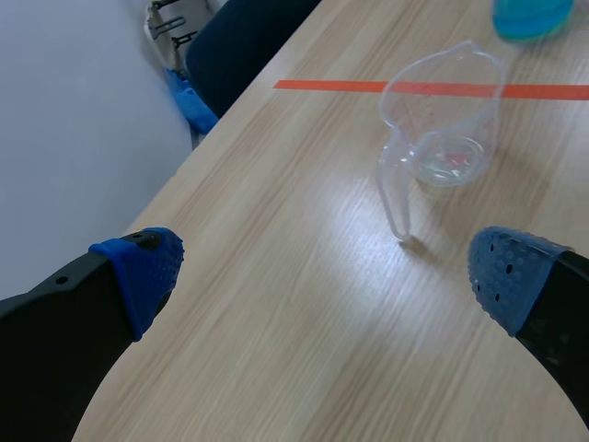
**What's the distance from my viewpoint to pixel (410, 258)? (Unit: cm) A rough figure will do.**
roughly 31 cm

**So how far is pixel (441, 255) from pixel (488, 290)? (Unit: cm) A rough figure will do.**
roughly 21 cm

**Which one's further back, pixel (488, 290) or pixel (144, 56)?**
pixel (144, 56)

**Please identify which of pixel (375, 334) and pixel (184, 196) is nearest the camera.**
pixel (375, 334)

**Need depth of pixel (563, 178) from the camera. (Unit: cm) A rough figure will do.**
roughly 29 cm

**How much distance separates the camera from pixel (441, 255)? (Unit: cm) A rough figure will do.**
roughly 30 cm

